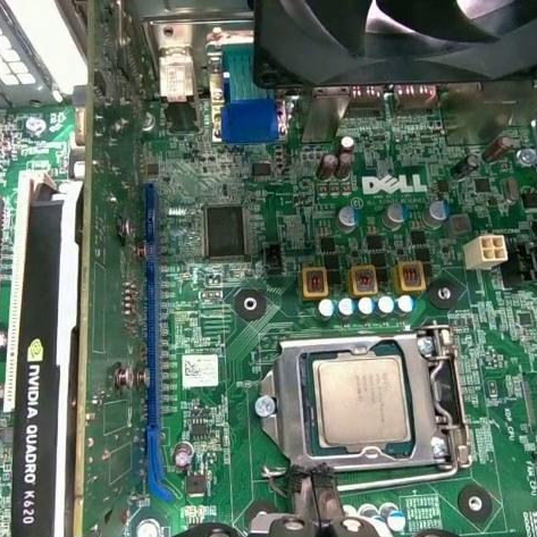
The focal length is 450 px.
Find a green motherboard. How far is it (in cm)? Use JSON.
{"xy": [260, 171], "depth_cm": 18.1}
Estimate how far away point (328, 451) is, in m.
0.155
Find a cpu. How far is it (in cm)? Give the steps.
Pixel: (362, 401)
Edge pixels: (317, 403), (404, 395)
Size in the image = √((404 - 317)² + (403 - 395)²) = 87 px
Physical size ≈ 3.1 cm
Distance = focal length × physical size / size in the image = 450 × 3.1 / 87 = 16.0 cm
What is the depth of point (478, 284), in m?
0.175
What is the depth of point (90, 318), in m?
0.097
